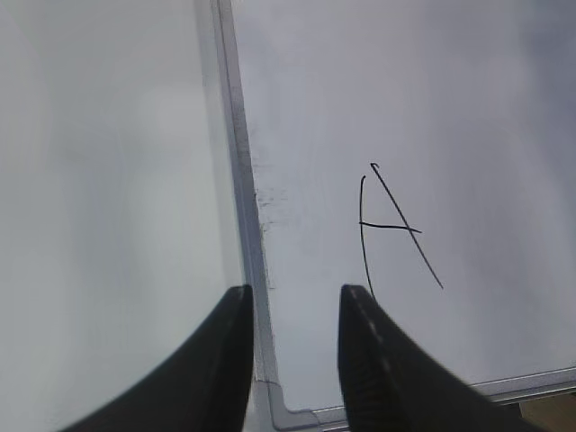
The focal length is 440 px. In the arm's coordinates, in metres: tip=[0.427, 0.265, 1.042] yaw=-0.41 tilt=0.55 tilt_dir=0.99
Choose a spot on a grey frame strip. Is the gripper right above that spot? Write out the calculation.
Grey frame strip: at (508, 391)
Going straight down, the gripper lands at: (261, 296)
Gap right in the image ≈ 0.195 m
Gap up in the image ≈ -0.070 m
Image right, in the arm's axes = (cos(yaw), sin(yaw)) = (cos(-0.41), sin(-0.41)) = (0.917, -0.399)
Image up, in the arm's axes = (-sin(yaw), cos(yaw)) = (0.399, 0.917)
Move = gap right × image right + gap up × image up = 0.195 × (0.917, -0.399) + (-0.070) × (0.399, 0.917) = (0.151, -0.142) m
Target = tip + move = (0.427, 0.265) + (0.151, -0.142) = (0.578, 0.123) m
Distance to move = √(0.151² + (-0.142)²) = 0.207 m
Lined up (within 0.02 m)? 0.207 ≥ 0.02, so no
